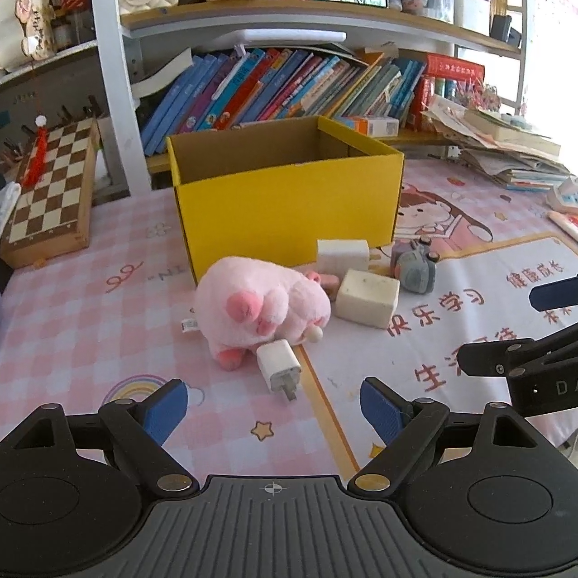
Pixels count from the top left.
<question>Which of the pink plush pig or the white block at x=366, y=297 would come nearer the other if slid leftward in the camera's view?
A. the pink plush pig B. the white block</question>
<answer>B.</answer>
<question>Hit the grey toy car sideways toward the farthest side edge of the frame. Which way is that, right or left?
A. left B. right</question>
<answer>A.</answer>
